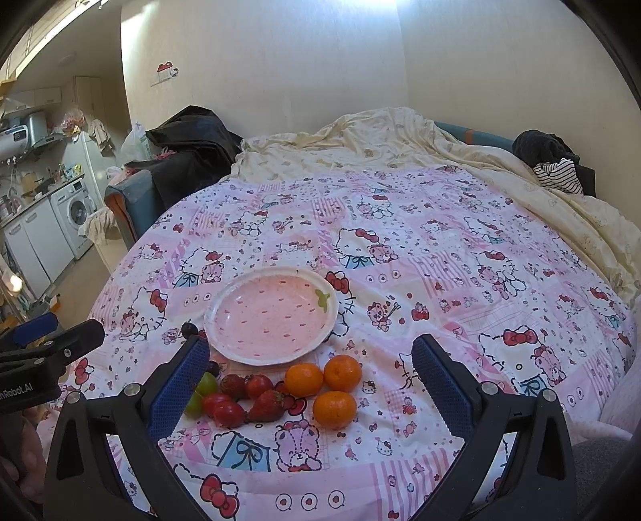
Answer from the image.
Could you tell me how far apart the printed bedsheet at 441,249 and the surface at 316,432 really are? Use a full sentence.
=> Measured point to point, the printed bedsheet at 441,249 and the surface at 316,432 are 38.2 centimetres apart.
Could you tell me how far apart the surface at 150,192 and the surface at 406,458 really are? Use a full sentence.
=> Measured point to point, the surface at 150,192 and the surface at 406,458 are 81.1 centimetres apart.
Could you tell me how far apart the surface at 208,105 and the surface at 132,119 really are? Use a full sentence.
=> Measured point to point, the surface at 208,105 and the surface at 132,119 are 62.2 centimetres apart.
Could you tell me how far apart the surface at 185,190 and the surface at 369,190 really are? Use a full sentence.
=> Measured point to point, the surface at 185,190 and the surface at 369,190 are 71.4 centimetres apart.
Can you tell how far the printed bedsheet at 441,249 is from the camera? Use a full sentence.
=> Looking through the camera, the printed bedsheet at 441,249 is about 42.5 centimetres away.
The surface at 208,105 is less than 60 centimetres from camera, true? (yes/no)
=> No.
